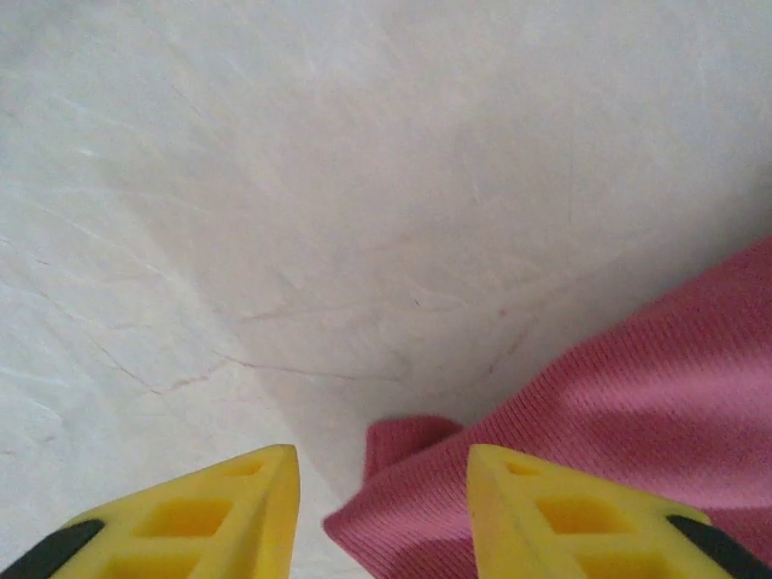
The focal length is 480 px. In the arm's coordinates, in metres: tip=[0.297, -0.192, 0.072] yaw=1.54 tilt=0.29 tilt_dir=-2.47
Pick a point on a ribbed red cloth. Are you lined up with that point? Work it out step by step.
Ribbed red cloth: pixel (658, 407)
Spot straight below the gripper: (415, 362)
Gap right in the picture ~ 0.060 m
Gap up in the picture ~ 0.003 m
Picture right, in the arm's axes = (cos(yaw), sin(yaw)) = (cos(1.54), sin(1.54)) = (0.031, 1.000)
Picture up, in the arm's axes = (-sin(yaw), cos(yaw)) = (-1.000, 0.031)
Move = gap right * picture right + gap up * picture up = 0.060 * (0.031, 1.000) + 0.003 * (-1.000, 0.031) = (-0.001, 0.060) m
Target = tip + move = (0.297, -0.192) + (-0.001, 0.060) = (0.296, -0.132) m
Distance to move = sqrt((-0.001)**2 + 0.060**2) = 0.060 m
Lined up (within 0.02 m)? 0.060 >= 0.02, so no
